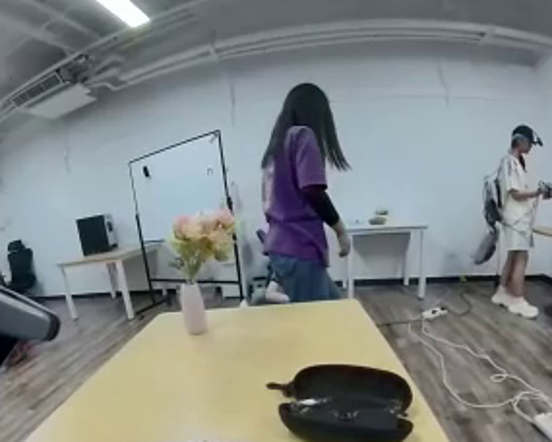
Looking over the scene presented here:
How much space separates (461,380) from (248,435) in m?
1.760

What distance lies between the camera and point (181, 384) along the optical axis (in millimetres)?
442

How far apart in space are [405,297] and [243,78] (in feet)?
10.537

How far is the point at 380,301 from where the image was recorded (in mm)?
2968

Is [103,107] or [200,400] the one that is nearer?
[200,400]

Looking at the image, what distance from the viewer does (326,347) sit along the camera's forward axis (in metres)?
0.557

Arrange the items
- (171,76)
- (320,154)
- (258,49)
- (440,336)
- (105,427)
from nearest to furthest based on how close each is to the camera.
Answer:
(105,427)
(320,154)
(440,336)
(258,49)
(171,76)

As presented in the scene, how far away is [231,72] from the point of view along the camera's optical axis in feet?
12.168

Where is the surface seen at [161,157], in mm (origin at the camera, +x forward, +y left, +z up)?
(2875, 1131, 678)

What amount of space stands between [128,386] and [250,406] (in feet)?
0.801

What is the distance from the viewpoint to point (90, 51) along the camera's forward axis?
2964mm

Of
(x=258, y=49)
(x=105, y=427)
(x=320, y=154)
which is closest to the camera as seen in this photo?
(x=105, y=427)

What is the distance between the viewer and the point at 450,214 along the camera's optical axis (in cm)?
344.1

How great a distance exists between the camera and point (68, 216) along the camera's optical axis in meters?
4.003

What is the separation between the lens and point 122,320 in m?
2.917

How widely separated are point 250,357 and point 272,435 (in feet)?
0.740

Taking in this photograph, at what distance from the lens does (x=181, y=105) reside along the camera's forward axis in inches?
148.76

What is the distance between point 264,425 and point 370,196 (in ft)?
11.327

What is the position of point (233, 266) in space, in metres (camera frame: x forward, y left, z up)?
(3.440, 0.503, -0.535)

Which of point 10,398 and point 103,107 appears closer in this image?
point 10,398

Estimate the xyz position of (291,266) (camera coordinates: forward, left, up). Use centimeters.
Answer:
(128.6, -7.1, -19.7)

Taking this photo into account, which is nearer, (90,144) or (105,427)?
(105,427)

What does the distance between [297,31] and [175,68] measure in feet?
4.854
